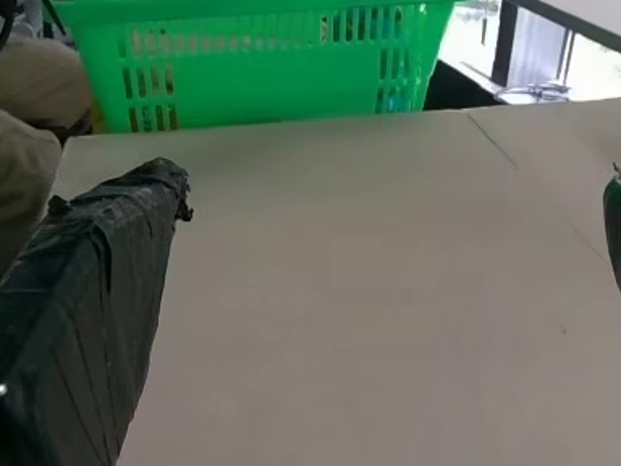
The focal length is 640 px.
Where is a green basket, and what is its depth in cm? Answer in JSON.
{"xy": [270, 31], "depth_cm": 51.4}
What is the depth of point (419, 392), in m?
0.296
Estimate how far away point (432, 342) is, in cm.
32.4
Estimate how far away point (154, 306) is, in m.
0.088
